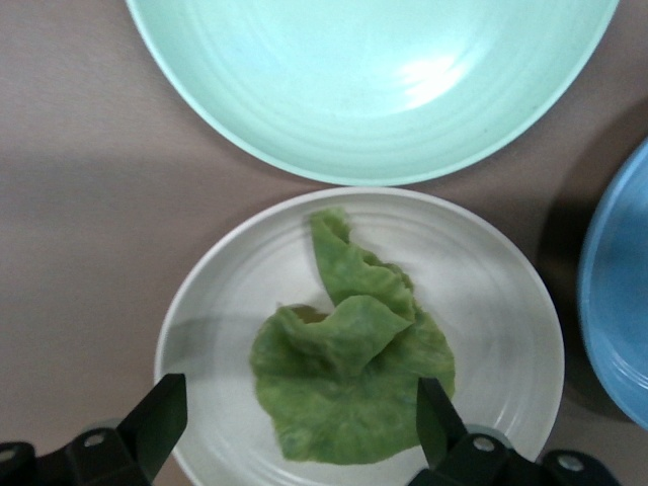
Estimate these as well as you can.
**Question:** How far in front of the tool tip does the blue plate at pixel (613, 272) sit along the gripper's pointing direction, ignoring sideways offset? No need to be exact.
**Answer:** 35 millimetres

**Question:** Would the gripper still be short of the wrinkled green lettuce leaf at pixel (338, 374) after advancing 70 millimetres in the direction it points?
**Answer:** no

**Question:** The gripper should point straight at the blue plate at pixel (613, 272). How far must it move in each in-plane direction? No need to be exact.
**Answer:** 153 millimetres to the right / 47 millimetres up

